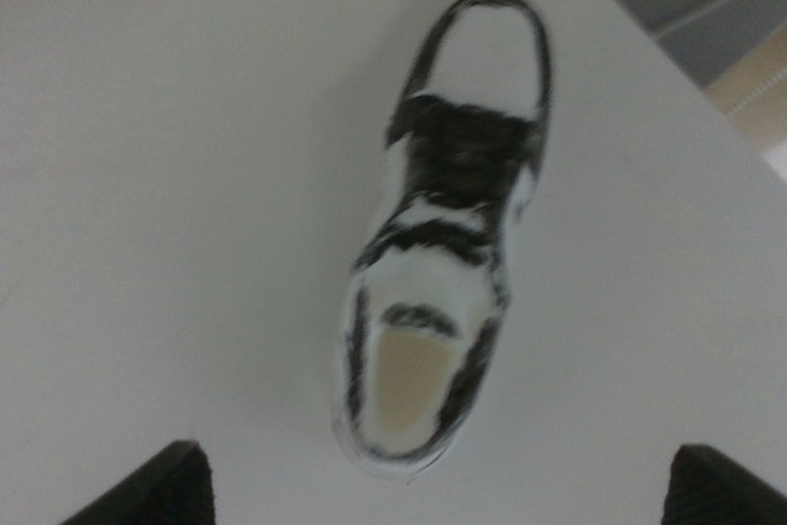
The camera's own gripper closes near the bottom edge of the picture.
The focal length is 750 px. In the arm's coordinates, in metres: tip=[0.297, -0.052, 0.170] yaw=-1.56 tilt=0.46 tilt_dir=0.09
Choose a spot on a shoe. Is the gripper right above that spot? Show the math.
Shoe: at (469, 121)
Where the gripper would land: (432, 448)
Gap right in the image ≈ 0.013 m
Gap up in the image ≈ 0.099 m
Image right, in the arm's axes = (cos(yaw), sin(yaw)) = (cos(-1.56), sin(-1.56)) = (0.011, -1.000)
Image up, in the arm's axes = (-sin(yaw), cos(yaw)) = (1.000, 0.011)
Move = gap right × image right + gap up × image up = 0.013 × (0.011, -1.000) + 0.099 × (1.000, 0.011) = (0.099, -0.012) m
Goal = tip + move = (0.297, -0.052) + (0.099, -0.012) = (0.396, -0.064) m
Length of the move = √(0.099² + (-0.012)²) = 0.100 m
Lined up (within 0.02 m)? 0.100 ≥ 0.02, so no
